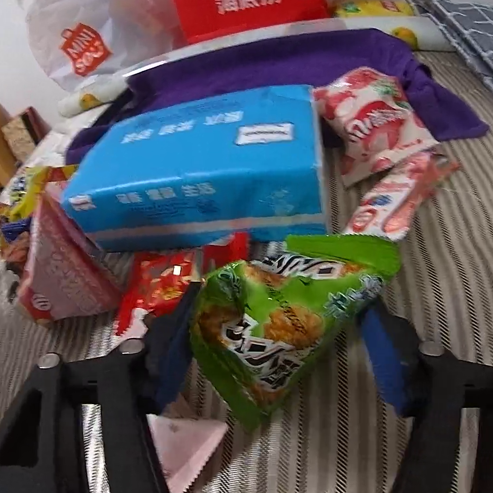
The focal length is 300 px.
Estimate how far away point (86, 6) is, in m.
0.296
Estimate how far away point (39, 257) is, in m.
0.109
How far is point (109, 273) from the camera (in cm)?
14.3
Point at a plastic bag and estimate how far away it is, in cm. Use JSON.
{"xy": [93, 23], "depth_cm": 32.4}
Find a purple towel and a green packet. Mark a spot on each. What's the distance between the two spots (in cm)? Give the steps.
Purple towel: pixel (309, 58), depth ≈ 33.4 cm
Green packet: pixel (266, 317), depth ≈ 9.1 cm
Difference in the image plane ≈ 22.6 cm
Depth difference = 33.4 − 9.1 = 24.3 cm
Distance = √(difference in the image plane² + depth difference²) = √(22.6² + 24.3²) = 33.2 cm
